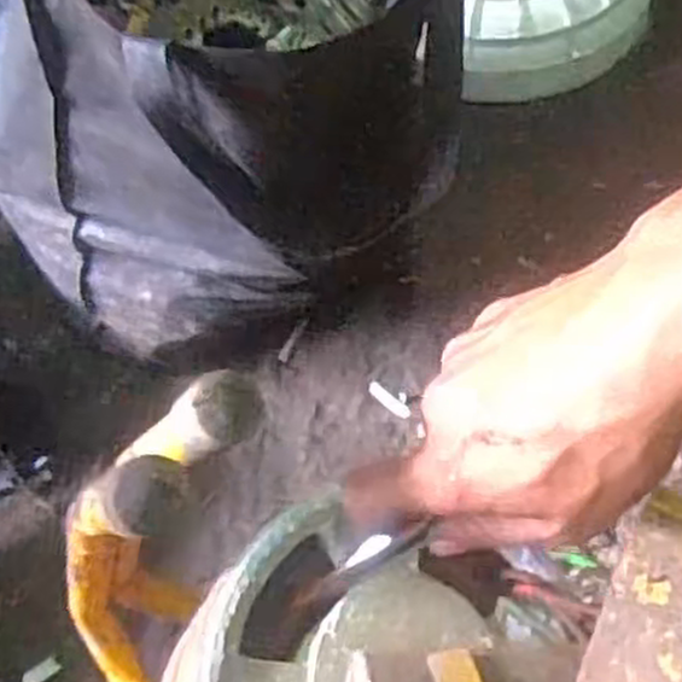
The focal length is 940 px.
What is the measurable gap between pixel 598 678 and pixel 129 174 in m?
0.409

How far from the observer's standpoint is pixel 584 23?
826mm

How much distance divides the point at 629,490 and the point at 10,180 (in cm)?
49.2

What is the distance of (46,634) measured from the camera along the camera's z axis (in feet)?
2.125

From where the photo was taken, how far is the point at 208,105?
46.9 cm

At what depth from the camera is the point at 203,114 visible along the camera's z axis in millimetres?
469

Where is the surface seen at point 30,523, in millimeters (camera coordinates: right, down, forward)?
(-218, 128, 695)

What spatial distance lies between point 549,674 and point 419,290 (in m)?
0.456

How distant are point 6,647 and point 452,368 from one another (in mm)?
439

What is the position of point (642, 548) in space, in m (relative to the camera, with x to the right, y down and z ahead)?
(0.097, 0.066, 0.299)

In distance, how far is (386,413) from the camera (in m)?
0.712

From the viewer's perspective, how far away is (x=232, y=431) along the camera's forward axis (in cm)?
30.2

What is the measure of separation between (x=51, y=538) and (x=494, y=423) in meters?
0.477

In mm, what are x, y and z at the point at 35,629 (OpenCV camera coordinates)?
(-198, 188, 649)

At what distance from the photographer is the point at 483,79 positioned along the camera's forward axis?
83.7 centimetres

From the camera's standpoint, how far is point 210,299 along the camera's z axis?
2.151 feet

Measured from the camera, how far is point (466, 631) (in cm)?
38.1
